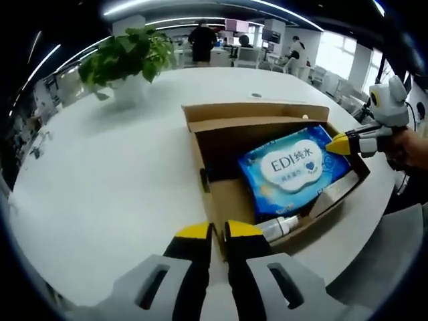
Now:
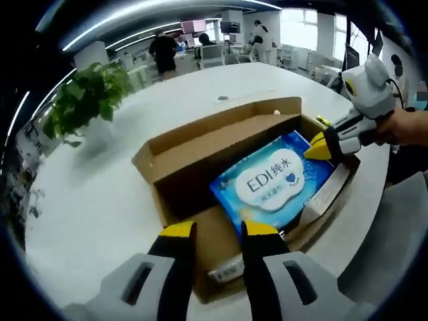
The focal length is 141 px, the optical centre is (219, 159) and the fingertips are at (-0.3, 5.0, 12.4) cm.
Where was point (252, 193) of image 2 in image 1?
[274, 172]
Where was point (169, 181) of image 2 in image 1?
[209, 136]
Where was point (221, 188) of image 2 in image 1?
[248, 164]
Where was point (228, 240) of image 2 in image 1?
[246, 210]
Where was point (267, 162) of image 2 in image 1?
[292, 149]
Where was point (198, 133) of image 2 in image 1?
[233, 114]
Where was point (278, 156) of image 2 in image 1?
[302, 145]
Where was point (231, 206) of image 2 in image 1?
[254, 180]
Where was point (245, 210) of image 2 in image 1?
[265, 187]
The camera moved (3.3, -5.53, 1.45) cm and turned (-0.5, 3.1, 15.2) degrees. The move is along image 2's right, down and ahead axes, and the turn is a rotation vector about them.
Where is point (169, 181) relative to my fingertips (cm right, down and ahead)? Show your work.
Match in image 1: (209, 136)
Lens distortion: small
Without the rotation = (209, 136) rotated by (0.5, -3.1, -15.2) degrees = (195, 139)
Parallax in y = 139 - 181 = -42 px
Pixels from centre = 139 - 159 = -20 px
Depth = (focal length × move down - pixels from centre × move ahead) / parallax = (141 × (-5.53) - (-20) × 1.45) / (-42) = (-779.73 - (-29)) / (-42) = -750.73 / (-42) = 17.9 cm
Right of the camera ≈ -6.6 cm
Down from the camera ≈ 3.0 cm
Offset = (right, down, depth) - fingertips = (-6.6, 3.0, 17.9) - (-0.3, 5.0, 12.4) = (-6.3, -2.0, 5.5) cm
Between the fingers? no
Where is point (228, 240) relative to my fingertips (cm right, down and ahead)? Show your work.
Match in image 1: (246, 210)
Lens distortion: too large to triangulate
Depth ≈ 18.4 cm
Right of the camera ≈ 1.4 cm
Down from the camera ≈ 12.0 cm
Offset = (right, down, depth) - fingertips = (1.4, 12.0, 18.4) - (-0.3, 5.0, 12.4) = (1.7, 7.0, 6.0) cm
Between the fingers? no
